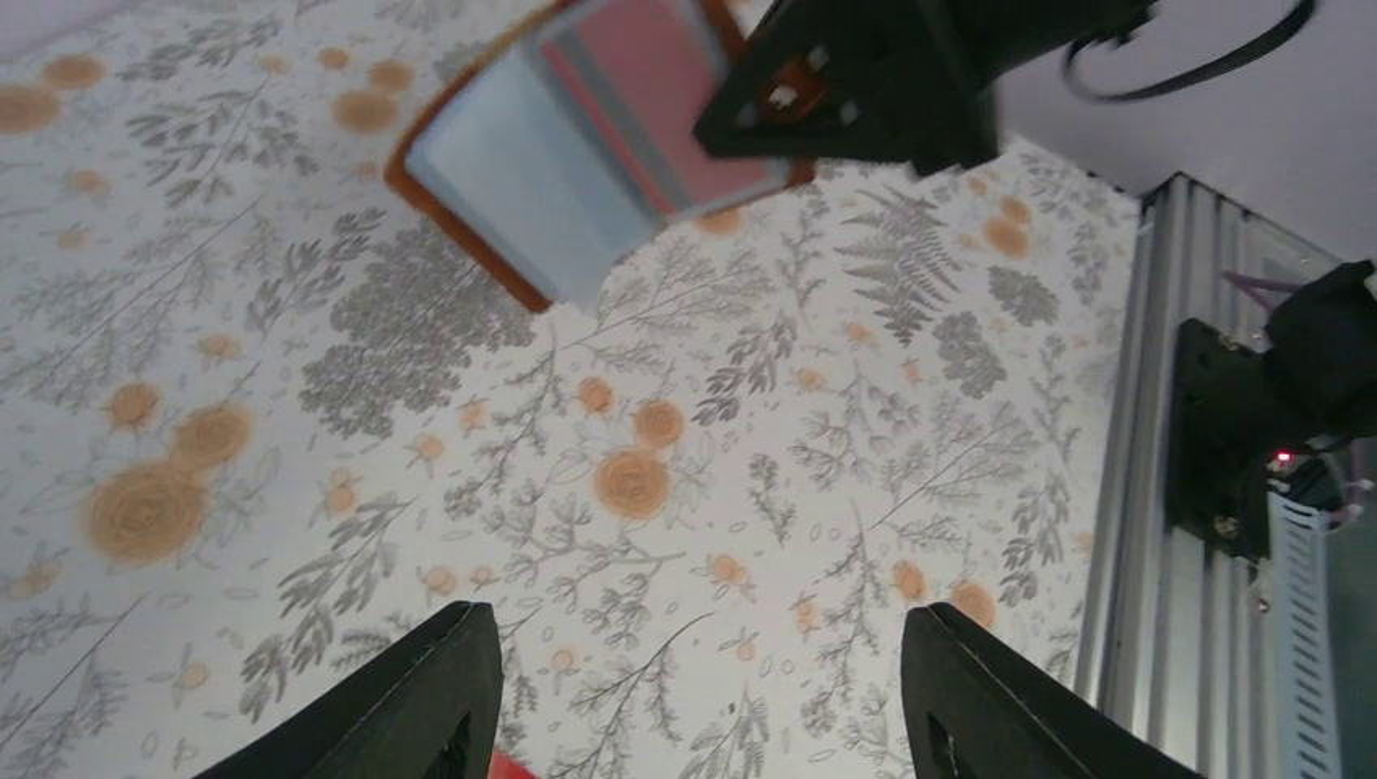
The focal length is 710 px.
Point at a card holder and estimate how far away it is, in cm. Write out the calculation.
Location: (552, 166)
Endpoints: (442, 229), (728, 64)
Apparent size = sqrt((728 - 442)**2 + (229 - 64)**2) = 330 px
Real size ~ 13.1 cm
Distance = focal length * real size / apparent size = 710 * 13.1 / 330 = 28.2 cm
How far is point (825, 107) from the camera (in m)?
0.24
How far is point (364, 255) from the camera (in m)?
0.40
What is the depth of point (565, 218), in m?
0.30
